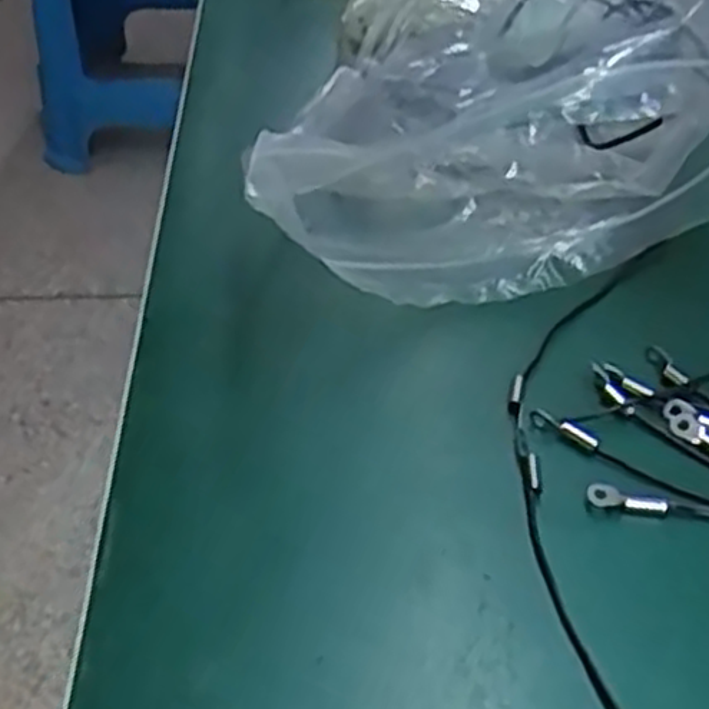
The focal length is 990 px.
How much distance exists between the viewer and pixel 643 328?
34.7cm

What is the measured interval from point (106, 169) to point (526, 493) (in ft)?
4.787

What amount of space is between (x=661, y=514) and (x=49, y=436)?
1053 millimetres

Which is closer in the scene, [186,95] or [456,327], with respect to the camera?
[456,327]

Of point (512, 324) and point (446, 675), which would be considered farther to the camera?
point (512, 324)

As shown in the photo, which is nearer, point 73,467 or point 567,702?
point 567,702

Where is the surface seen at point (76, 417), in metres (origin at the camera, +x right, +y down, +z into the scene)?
(-0.354, 0.080, 1.264)

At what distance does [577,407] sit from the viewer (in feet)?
1.078

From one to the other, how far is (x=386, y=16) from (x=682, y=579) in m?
0.256

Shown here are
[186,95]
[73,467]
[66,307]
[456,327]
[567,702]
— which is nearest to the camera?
[567,702]

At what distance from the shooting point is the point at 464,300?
0.357 meters

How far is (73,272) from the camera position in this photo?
4.822 ft

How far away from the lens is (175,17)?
1701 millimetres

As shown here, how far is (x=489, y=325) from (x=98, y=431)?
985mm

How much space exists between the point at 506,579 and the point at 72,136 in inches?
56.44

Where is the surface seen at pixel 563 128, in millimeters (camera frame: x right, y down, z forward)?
(80, -87, 376)

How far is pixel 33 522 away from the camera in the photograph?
3.809 feet

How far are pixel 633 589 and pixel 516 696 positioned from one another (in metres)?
0.048

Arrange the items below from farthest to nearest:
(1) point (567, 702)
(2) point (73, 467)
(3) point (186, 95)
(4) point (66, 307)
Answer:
(4) point (66, 307) → (2) point (73, 467) → (3) point (186, 95) → (1) point (567, 702)

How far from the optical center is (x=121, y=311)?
4.516ft

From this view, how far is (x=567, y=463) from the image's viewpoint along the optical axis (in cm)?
31.6

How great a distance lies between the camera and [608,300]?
14.11 inches

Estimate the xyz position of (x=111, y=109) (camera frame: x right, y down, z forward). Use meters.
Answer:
(-0.385, -0.388, 1.557)
